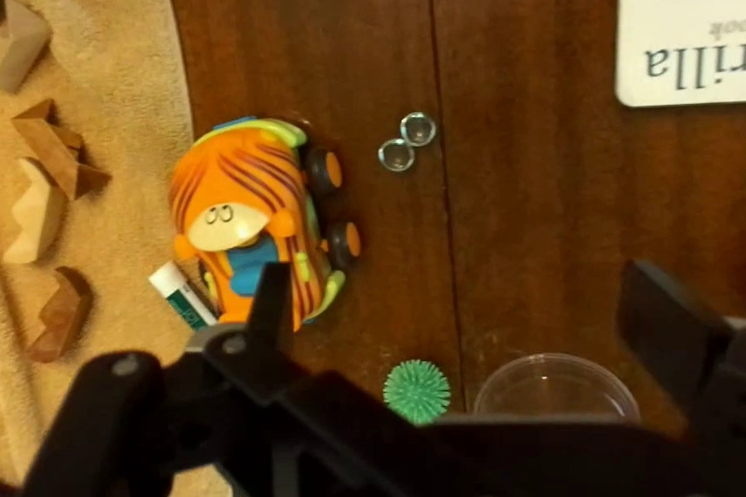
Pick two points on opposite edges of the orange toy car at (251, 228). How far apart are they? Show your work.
Actual size ~ 7.9 cm
Endpoints: (176, 250), (315, 211)
Apparent size = sqrt((315 - 176)**2 + (250 - 211)**2) = 144 px
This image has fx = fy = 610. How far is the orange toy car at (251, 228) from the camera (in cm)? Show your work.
Depth = focal length * actual size / apparent size = 610 * 7.9 / 144 = 33.5 cm
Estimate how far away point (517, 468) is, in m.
0.09
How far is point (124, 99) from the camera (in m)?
0.36
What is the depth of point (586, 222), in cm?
33.2
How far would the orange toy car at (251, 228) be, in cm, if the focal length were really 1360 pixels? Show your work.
Depth = focal length * actual size / apparent size = 1360 * 7.9 / 144 = 74.6 cm
